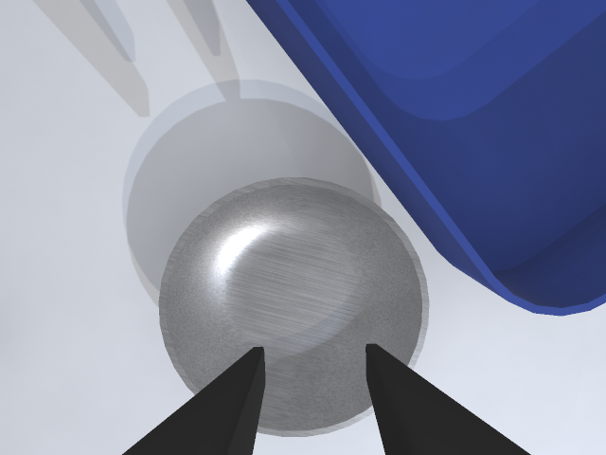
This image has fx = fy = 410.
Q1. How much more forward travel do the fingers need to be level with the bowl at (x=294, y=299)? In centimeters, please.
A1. 6.5 centimeters in the pointing direction.

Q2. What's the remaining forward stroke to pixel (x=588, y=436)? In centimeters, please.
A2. 7.3 centimeters along the approach axis.

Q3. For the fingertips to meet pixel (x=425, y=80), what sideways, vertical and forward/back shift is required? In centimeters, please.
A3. 5.1 centimeters to the right, 10.5 centimeters up and 6.4 centimeters forward.

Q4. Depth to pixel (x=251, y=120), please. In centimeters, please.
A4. Close to 19.0 centimeters.

